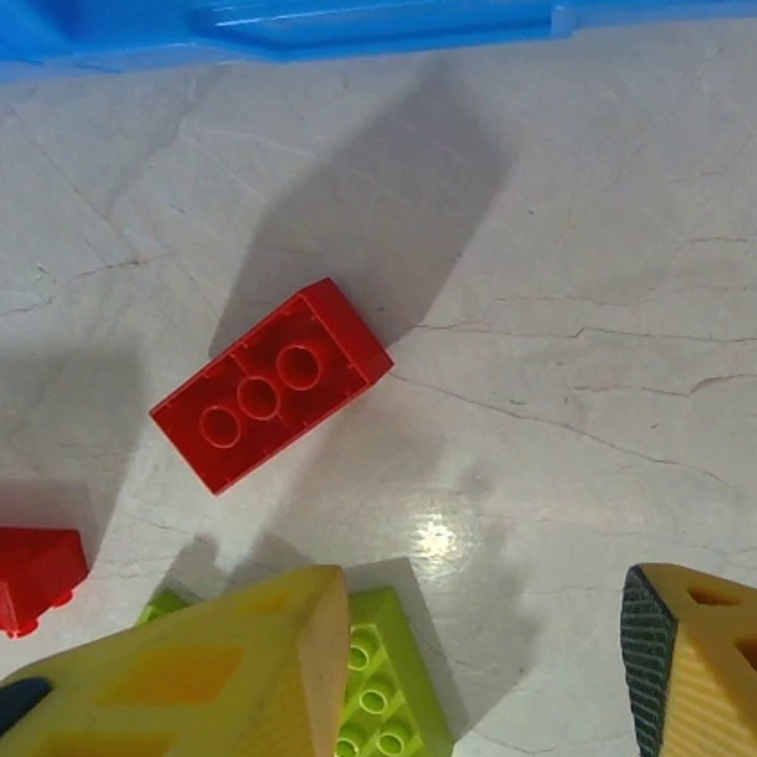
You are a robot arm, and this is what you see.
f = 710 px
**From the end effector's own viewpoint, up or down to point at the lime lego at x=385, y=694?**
down

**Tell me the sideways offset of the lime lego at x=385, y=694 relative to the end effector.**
3 centimeters left

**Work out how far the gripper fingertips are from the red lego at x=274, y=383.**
12 centimeters

